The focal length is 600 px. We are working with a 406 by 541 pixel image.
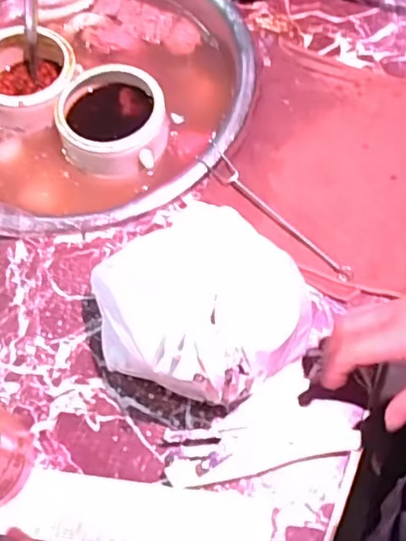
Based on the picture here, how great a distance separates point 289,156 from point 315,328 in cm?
19.2

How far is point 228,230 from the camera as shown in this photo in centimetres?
49.7

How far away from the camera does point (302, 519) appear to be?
20.98 inches

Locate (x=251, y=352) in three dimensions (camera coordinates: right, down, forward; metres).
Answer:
(0.036, 0.061, 0.455)

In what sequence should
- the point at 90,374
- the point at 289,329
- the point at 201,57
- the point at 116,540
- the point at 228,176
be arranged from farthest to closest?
the point at 201,57 > the point at 228,176 > the point at 90,374 > the point at 116,540 > the point at 289,329

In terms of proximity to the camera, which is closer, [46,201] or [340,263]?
[340,263]

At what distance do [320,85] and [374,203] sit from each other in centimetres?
16.6

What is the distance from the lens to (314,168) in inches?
25.64

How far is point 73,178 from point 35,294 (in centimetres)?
16.7

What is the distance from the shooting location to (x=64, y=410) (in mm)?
564

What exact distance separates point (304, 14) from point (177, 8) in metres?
0.172

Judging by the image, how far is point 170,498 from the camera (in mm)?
533

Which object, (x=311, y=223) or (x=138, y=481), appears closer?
(x=138, y=481)

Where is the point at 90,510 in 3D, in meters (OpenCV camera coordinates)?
(-0.099, 0.211, 0.531)

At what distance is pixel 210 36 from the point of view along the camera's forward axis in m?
0.767

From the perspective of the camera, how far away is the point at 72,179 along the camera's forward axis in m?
0.703

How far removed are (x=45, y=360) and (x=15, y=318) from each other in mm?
56

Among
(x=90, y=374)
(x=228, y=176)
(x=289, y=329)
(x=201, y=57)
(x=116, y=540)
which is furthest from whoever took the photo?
(x=201, y=57)

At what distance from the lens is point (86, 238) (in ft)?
2.079

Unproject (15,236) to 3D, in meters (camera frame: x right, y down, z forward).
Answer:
(-0.202, -0.036, 0.630)

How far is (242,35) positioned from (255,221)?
253 mm

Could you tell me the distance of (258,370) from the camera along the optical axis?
0.465 meters

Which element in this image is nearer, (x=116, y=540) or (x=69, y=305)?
(x=116, y=540)
